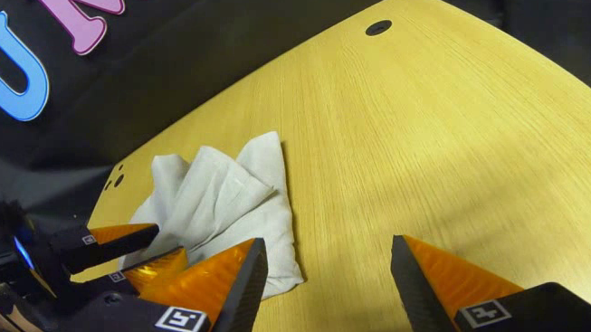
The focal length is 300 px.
- Now find how far point (433, 166) is from point (432, 60). Give it in cm.
- 20.4 cm.
- What's the length of the vector from point (200, 232) to point (210, 278)? Give it in cm.
- 20.2 cm.
- Depth of point (210, 278) from the viewer? Give it in cm.
- 11.5 cm.
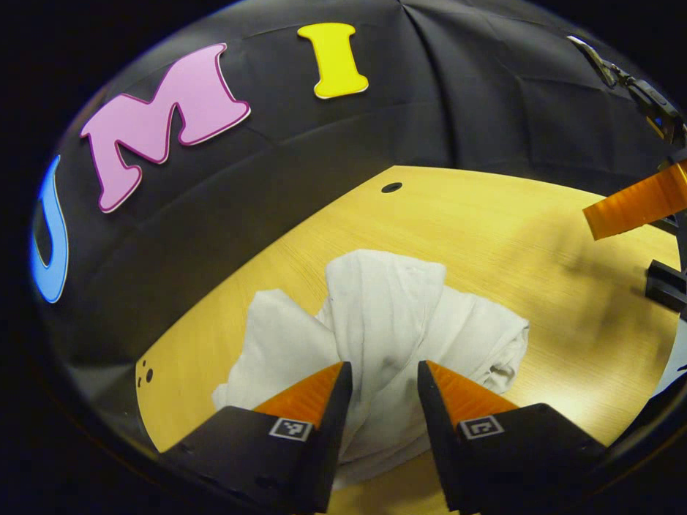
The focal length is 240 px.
- Now find how far point (420, 241) is from point (226, 222). Give it in cm.
- 39.9 cm.
- What's the length of the vector from point (238, 183) to point (265, 263)? Give it in cm.
- 20.7 cm.
- Depth of point (265, 263) from the viewer? Give it in cm.
- 50.6 cm.
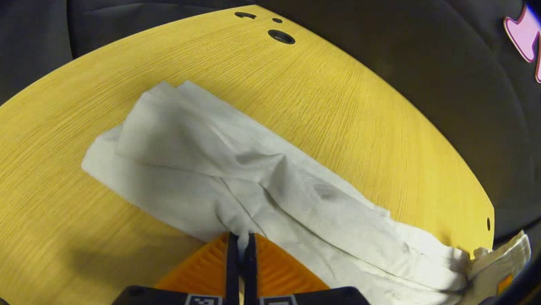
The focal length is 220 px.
- Now find how far point (337, 283) is from point (145, 282). Give it in cm.
- 14.3 cm.
- What's the length of the vector from point (207, 199) to point (394, 101)? Give it in cm.
- 40.3 cm.
- Depth of point (337, 283) from the viewer? Give it in cm.
- 14.3 cm.
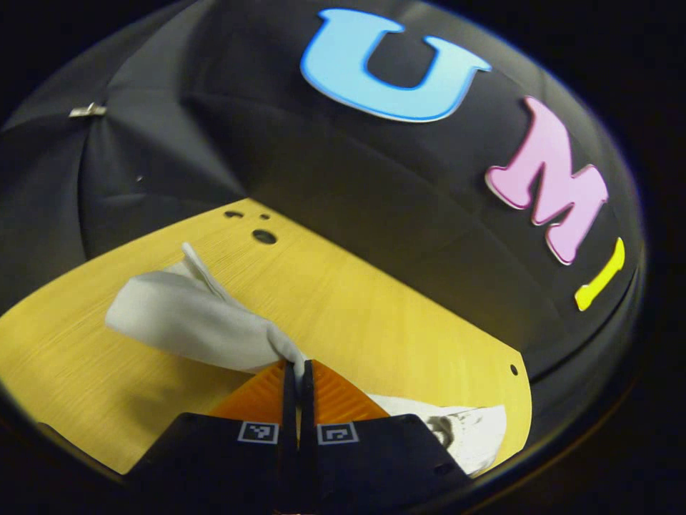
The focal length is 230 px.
- Now find how far point (116, 188) is from point (317, 392). Give it in cm.
- 63.4 cm.
- What's the length of the vector from point (421, 235) to point (437, 120)? Give it in cm.
- 25.1 cm.
- Depth of point (437, 120) from the viewer? Give it in cm.
- 28.7 cm.
